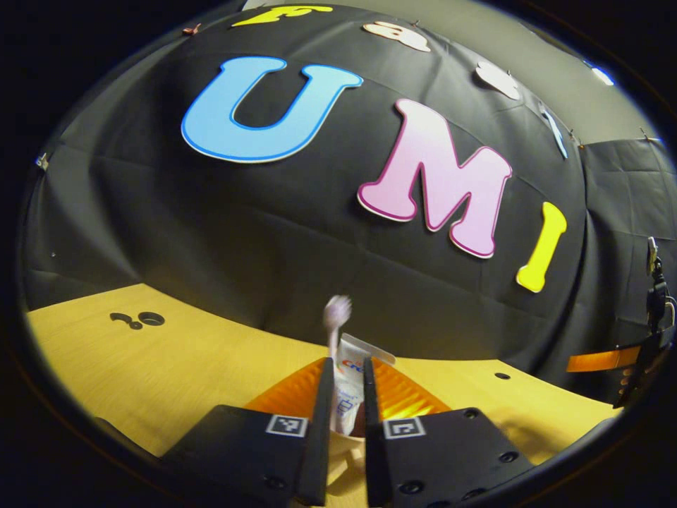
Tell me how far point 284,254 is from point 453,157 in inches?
16.01

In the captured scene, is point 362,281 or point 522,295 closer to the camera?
point 362,281

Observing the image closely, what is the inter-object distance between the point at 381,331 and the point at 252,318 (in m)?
0.268

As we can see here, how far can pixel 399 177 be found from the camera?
380 mm

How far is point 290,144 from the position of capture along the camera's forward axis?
0.340 m

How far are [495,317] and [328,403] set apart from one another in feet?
1.974

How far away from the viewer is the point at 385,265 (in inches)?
16.11

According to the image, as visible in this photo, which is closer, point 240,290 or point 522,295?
point 240,290

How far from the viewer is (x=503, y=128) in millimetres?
402

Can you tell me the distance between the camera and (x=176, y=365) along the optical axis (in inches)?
7.57

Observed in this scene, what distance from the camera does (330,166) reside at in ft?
1.189

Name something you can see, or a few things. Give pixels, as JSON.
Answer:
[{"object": "toothpaste", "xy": [350, 384]}, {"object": "toothbrush", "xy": [336, 317]}, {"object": "cup", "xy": [345, 443]}]

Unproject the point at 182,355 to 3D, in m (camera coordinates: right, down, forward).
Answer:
(-0.214, 0.151, 0.221)

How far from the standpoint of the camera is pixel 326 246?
0.388 meters

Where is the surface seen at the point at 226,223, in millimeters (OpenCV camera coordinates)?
(-195, -61, 353)

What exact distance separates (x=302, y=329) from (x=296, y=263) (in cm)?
15.1

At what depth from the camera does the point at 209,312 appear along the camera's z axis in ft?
1.279

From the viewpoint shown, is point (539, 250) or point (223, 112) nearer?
point (223, 112)
